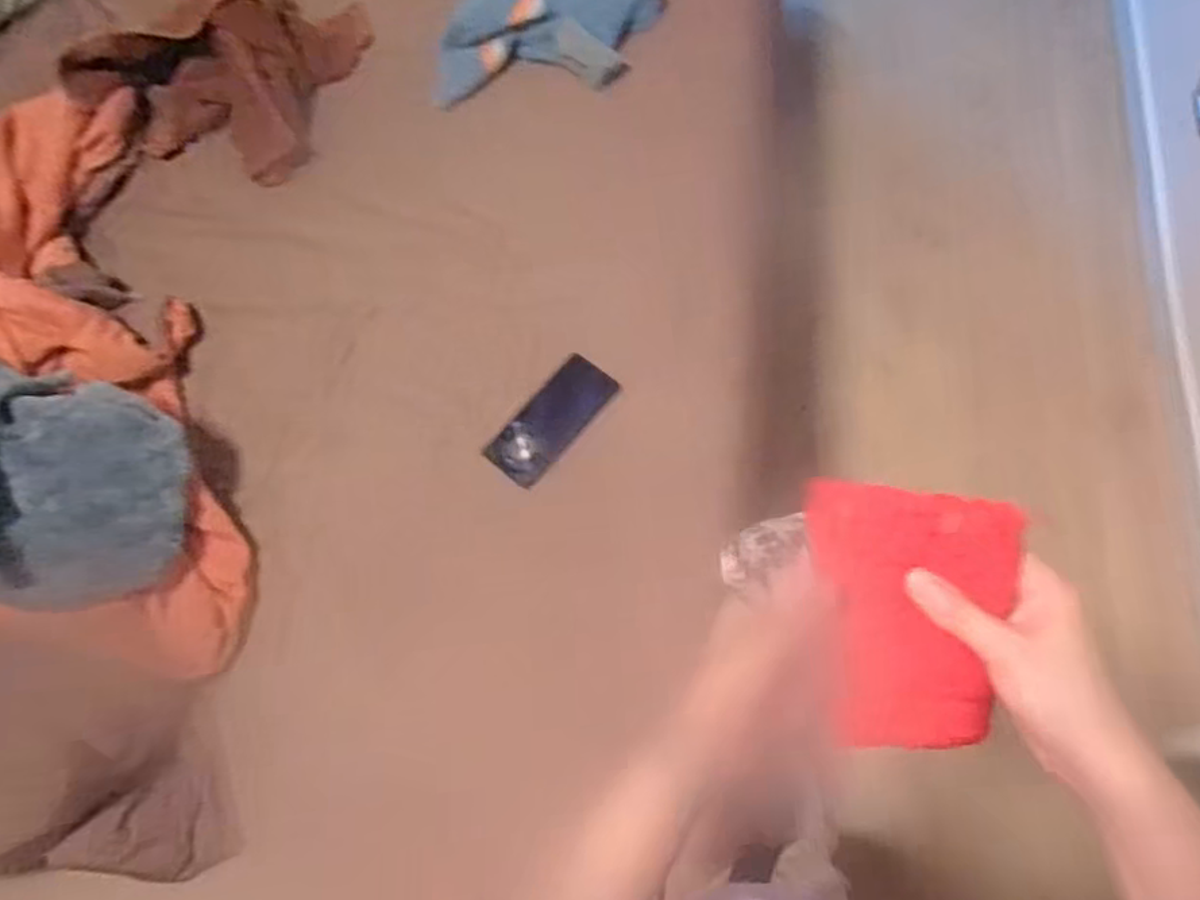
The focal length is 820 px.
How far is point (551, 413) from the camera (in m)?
0.961
